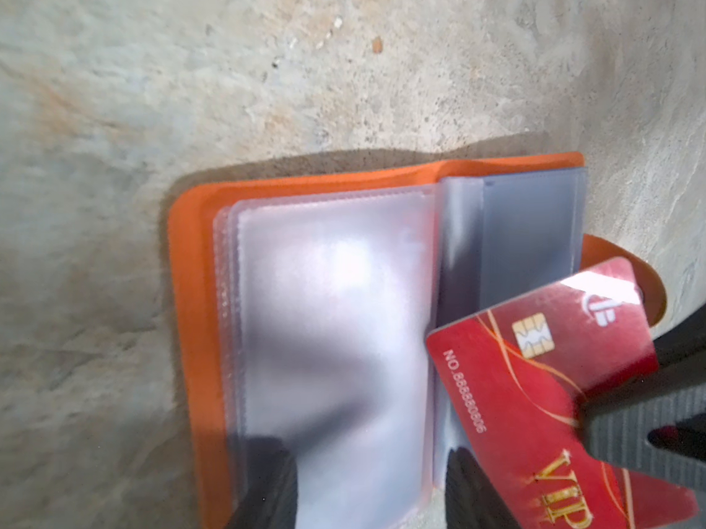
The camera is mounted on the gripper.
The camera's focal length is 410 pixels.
Measured left/right from the fingertips, the orange cover located at [199, 205] sits 3 cm to the left.
Measured left/right from the fingertips, the red credit card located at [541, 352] sits 5 cm to the right.
The forward distance from the fingertips along the approach axis to the orange cover located at [199, 205] is 1 cm.
Aligning the fingers with the orange cover located at [199, 205], as seen in the wrist camera, takes a vertical move of 6 cm up.
